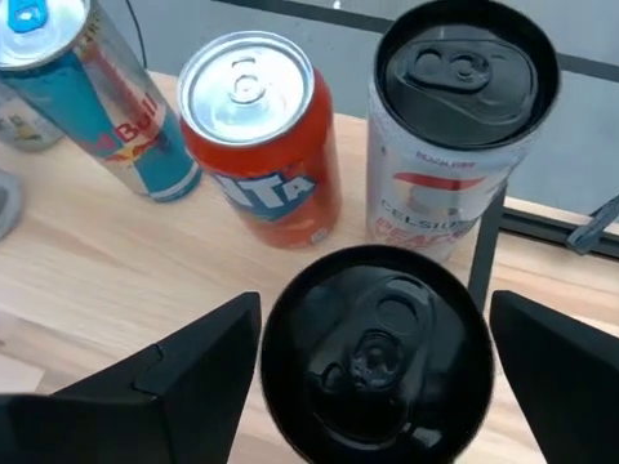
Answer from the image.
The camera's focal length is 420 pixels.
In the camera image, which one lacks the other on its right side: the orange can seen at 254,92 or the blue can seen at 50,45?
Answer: the orange can
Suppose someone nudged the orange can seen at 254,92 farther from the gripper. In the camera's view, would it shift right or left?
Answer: left
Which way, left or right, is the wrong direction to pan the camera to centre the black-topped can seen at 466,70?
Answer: left
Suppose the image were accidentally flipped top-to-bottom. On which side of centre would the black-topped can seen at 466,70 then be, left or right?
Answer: right
